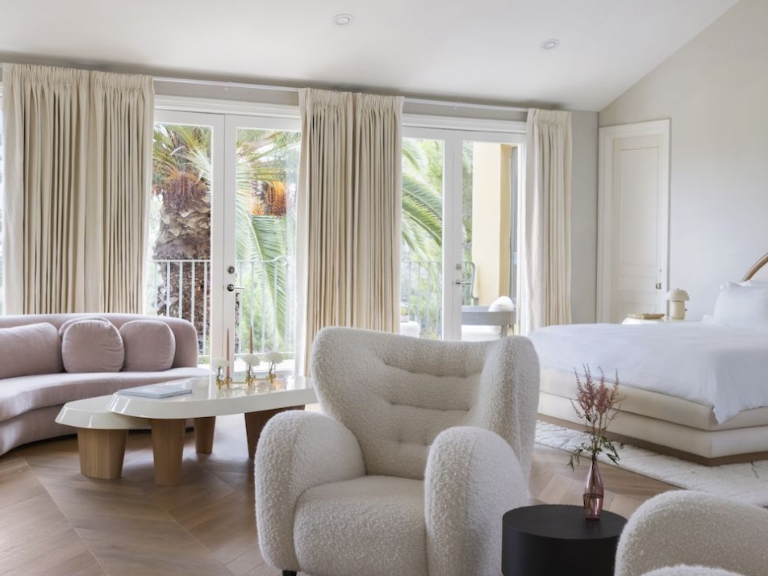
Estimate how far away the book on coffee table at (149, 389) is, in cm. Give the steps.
Endpoints: (118, 395), (192, 387)
Real size ≈ 35.4 cm
Size in pixels = √((192 - 118)² + (395 - 387)²) = 74 px
Focal length ≈ 940 px
Distance from the camera = focal length × real size / size in pixels = 940 × 35.4 / 74 = 449.7 cm
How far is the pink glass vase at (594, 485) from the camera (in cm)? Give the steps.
Endpoints: (594, 458), (593, 520)
Real size ≈ 16.7 cm
Size in pixels = √((594 - 593)² + (520 - 458)²) = 62 px
Distance from the camera = focal length × real size / size in pixels = 940 × 16.7 / 62 = 253.2 cm
